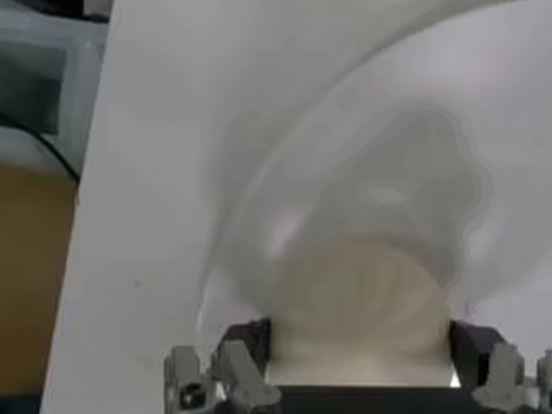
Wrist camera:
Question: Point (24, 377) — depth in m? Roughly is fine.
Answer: Roughly 1.09 m.

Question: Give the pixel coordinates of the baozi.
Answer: (358, 303)

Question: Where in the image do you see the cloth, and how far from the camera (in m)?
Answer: I'd need a view that shows the cloth, and this one doesn't.

